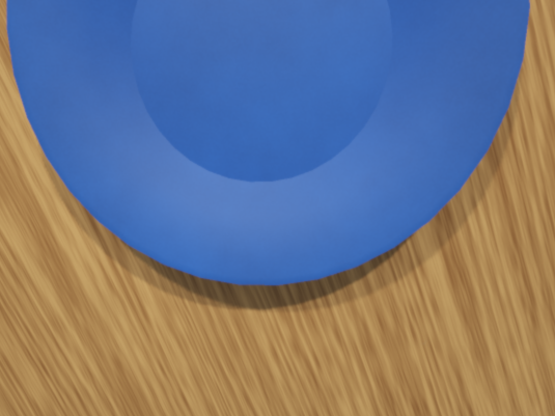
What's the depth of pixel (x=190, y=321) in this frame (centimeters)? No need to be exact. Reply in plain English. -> The distance between the lens and pixel (x=190, y=321) is 18 cm.
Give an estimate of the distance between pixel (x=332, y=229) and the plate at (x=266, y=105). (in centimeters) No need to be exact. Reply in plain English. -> Straight-line distance, pixel (x=332, y=229) to the plate at (x=266, y=105): 6 cm.
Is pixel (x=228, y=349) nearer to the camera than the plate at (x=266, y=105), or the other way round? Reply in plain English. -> Depth-wise, of the plate at (x=266, y=105) and pixel (x=228, y=349), the nearer is the plate at (x=266, y=105).
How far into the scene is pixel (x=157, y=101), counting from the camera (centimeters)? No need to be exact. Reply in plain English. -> From the lens, pixel (x=157, y=101) is about 16 cm away.
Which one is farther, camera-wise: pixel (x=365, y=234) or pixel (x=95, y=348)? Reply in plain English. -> Of the pair pixel (x=365, y=234) and pixel (x=95, y=348), the one farther out is pixel (x=95, y=348).
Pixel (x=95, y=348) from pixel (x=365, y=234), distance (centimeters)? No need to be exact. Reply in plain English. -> A string stretched from pixel (x=95, y=348) to pixel (x=365, y=234) would measure 14 cm.
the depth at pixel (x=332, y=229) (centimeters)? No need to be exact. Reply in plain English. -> From the lens, pixel (x=332, y=229) is about 16 cm away.
